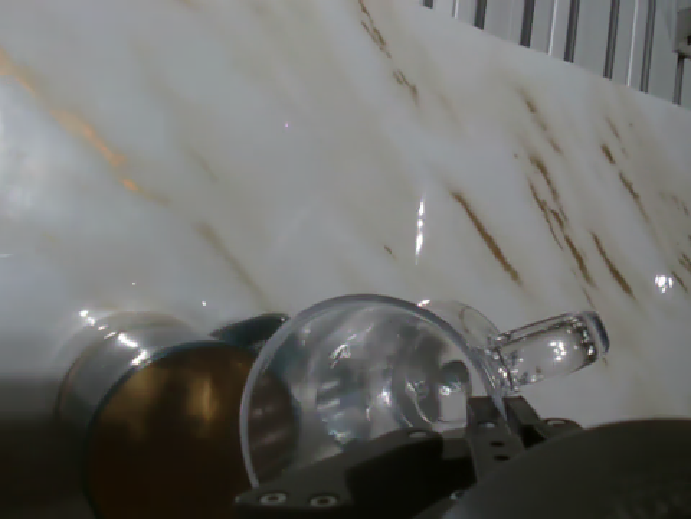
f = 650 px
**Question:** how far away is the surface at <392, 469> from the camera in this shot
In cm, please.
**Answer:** 12 centimetres

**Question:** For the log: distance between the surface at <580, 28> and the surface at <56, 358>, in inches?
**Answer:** 17 inches

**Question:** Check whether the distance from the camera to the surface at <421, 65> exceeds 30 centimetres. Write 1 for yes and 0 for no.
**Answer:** 1

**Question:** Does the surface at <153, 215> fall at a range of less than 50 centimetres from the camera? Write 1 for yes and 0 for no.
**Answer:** 1

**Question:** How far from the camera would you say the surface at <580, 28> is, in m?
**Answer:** 0.51 metres

